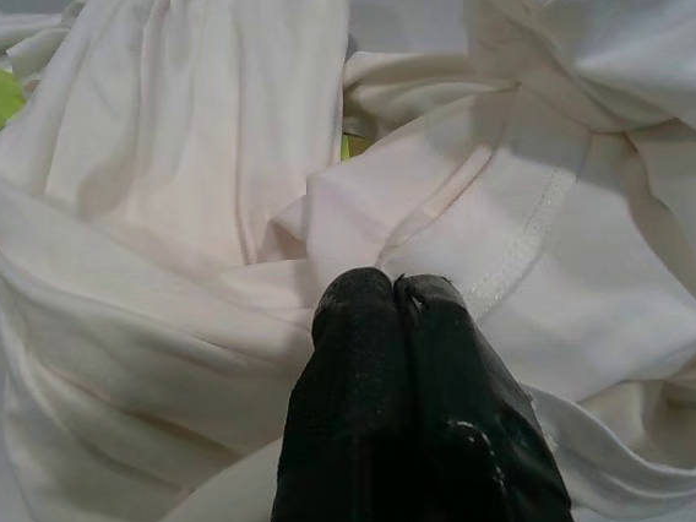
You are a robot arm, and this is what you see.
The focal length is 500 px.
Input: The point at 396,385 is how far from the camera?
Output: ~6.4 centimeters
Input: Tell which is farther away: the point at 678,327 or the point at 126,140.
Output: The point at 126,140
Input: Using depth, how far is the point at 222,316 from the point at 401,153?
Output: ~7.0 centimeters
Input: Give me the range from the camera to the point at 690,86.
Output: ~9.9 centimeters
Input: Looking at this photo, would you say the point at 222,316 is nearer to the camera than the point at 401,153?
Output: Yes
Input: The point at 396,385 to the point at 615,12, how far?
Output: ~8.8 centimeters
